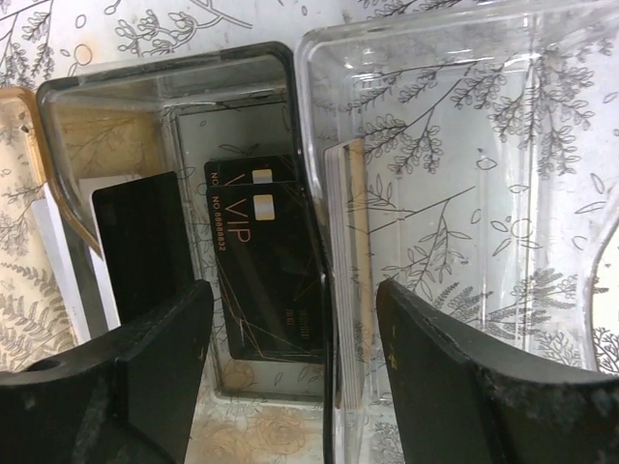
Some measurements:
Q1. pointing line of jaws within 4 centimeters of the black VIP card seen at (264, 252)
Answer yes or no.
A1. yes

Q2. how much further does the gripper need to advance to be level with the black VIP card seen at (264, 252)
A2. 32 millimeters

